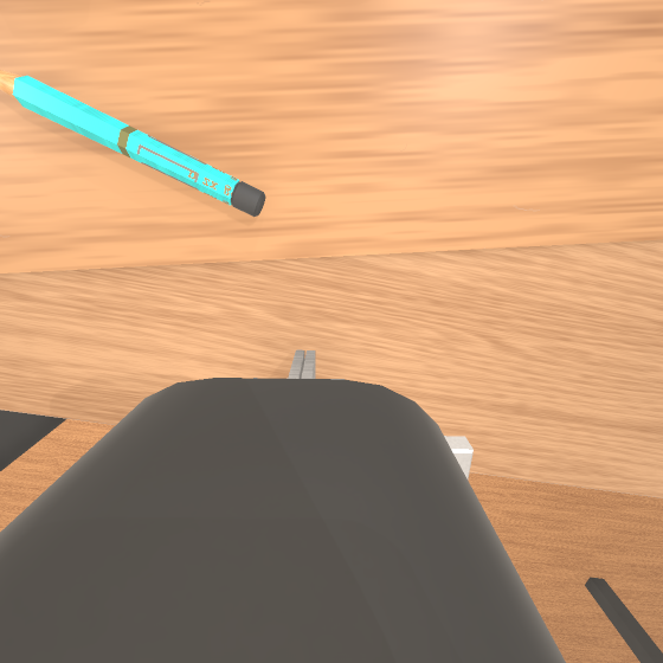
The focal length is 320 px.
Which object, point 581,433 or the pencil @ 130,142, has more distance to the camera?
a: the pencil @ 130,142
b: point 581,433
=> b
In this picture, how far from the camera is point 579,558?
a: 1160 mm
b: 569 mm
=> a
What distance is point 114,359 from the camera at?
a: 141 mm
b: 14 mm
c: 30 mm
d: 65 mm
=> a
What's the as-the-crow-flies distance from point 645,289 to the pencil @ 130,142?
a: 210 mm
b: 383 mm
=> a
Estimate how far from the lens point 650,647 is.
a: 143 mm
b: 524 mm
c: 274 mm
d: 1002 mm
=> d
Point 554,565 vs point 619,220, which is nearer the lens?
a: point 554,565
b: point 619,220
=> b
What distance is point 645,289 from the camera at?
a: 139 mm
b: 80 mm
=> a
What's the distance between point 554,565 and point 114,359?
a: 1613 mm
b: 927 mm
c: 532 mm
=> a
